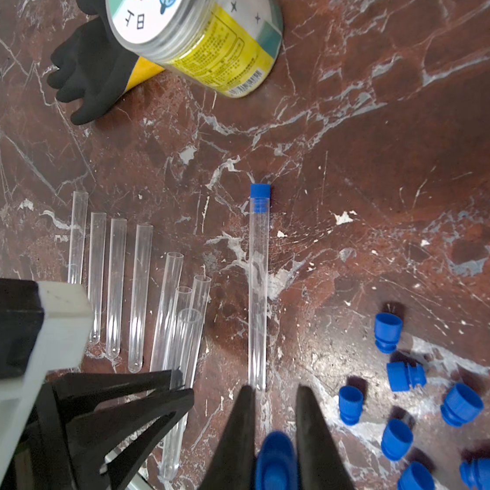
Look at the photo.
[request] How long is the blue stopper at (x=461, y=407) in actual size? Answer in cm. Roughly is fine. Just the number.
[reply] 2
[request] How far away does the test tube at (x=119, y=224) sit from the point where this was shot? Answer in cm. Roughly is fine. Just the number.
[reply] 31
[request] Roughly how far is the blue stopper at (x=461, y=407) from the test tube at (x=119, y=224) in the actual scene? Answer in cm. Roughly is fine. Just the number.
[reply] 32
